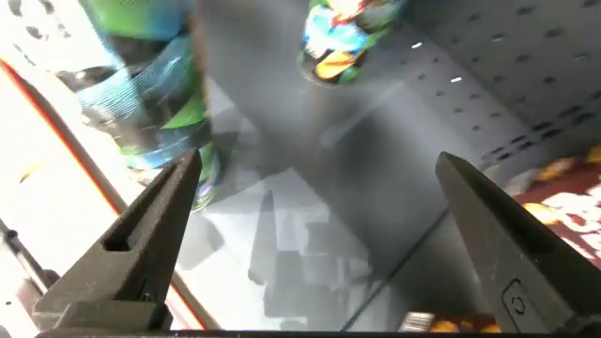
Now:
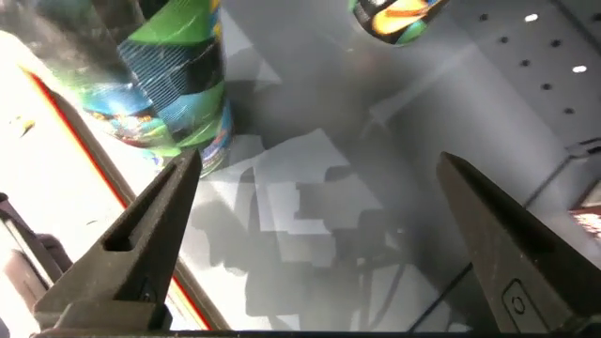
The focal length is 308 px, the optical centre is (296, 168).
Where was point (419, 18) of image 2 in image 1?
[350, 65]
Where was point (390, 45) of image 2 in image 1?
[333, 86]
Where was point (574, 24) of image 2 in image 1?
[464, 65]
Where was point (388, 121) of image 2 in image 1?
[336, 145]
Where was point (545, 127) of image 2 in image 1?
[464, 141]
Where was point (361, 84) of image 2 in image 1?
[313, 118]
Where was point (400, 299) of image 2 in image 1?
[353, 286]
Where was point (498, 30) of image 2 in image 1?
[415, 71]
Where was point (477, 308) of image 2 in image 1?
[416, 288]
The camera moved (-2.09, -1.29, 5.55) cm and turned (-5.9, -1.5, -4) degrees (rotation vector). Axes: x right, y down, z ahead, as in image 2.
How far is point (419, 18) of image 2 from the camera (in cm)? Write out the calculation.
Match in image 1: (350, 65)
Lens distortion: small
Without the rotation = (350, 65) rotated by (5.9, 1.5, 4) degrees = (369, 32)
Disparity in x = 369 − 419 = -50 px
Pixels from centre = 369 − 296 = 73 px
Depth = (focal length × move right − pixels from centre × move ahead) / disparity = (308 × (-2.09) − 73 × 5.55) / (-50) = (-643.72 − 405.15) / (-50) = -1048.87 / (-50) = 21.0 cm
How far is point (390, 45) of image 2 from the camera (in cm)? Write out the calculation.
Match in image 1: (333, 86)
Lens distortion: small
Without the rotation = (333, 86) rotated by (5.9, 1.5, 4) degrees = (350, 54)
Disparity in x = 350 − 390 = -40 px
Pixels from centre = 350 − 296 = 54 px
Depth = (focal length × move right − pixels from centre × move ahead) / disparity = (308 × (-2.09) − 54 × 5.55) / (-40) = (-643.72 − 299.7) / (-40) = -943.42 / (-40) = 23.6 cm
